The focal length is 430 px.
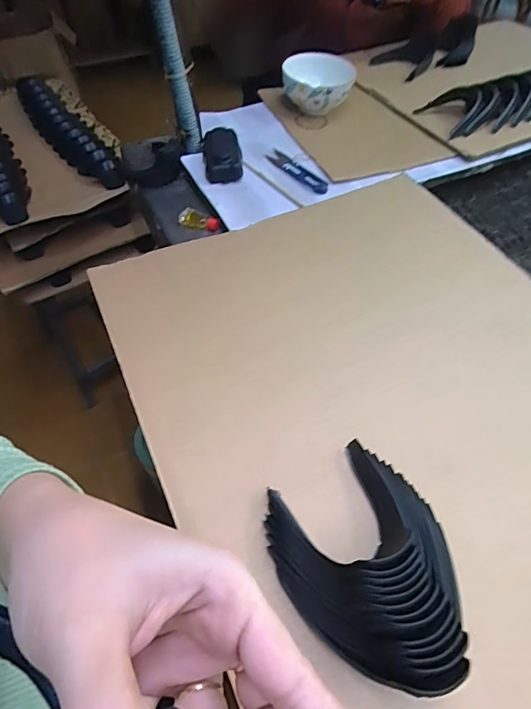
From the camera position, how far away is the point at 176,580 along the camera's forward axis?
0.146 m

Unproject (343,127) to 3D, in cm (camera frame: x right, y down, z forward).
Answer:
(12.6, -36.6, 69.1)

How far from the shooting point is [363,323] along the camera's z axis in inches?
16.04

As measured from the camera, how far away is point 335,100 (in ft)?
2.169

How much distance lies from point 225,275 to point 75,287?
0.543m

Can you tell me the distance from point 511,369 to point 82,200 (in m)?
0.764

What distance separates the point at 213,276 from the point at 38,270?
569mm

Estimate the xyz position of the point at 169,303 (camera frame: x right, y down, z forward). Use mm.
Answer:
(-94, -50, 421)

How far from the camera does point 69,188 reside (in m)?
0.811

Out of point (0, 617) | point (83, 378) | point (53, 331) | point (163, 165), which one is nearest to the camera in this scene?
point (0, 617)

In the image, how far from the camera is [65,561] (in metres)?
0.137

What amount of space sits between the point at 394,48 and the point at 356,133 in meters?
0.236

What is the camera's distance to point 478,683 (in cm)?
23.9

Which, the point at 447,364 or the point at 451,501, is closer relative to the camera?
the point at 451,501

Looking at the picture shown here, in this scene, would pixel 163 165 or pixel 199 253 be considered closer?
pixel 199 253

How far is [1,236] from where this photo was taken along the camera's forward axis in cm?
77.8

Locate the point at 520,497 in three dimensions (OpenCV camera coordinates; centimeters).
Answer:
(18.2, 10.2, 30.5)

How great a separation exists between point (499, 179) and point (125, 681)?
81.4 cm

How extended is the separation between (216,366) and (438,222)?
29.8 cm

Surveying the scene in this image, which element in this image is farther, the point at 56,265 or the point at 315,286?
the point at 56,265

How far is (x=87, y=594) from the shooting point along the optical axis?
0.427ft

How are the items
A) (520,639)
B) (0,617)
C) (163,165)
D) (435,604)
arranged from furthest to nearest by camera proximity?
(163,165)
(0,617)
(520,639)
(435,604)

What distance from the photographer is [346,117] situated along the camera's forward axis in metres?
0.690
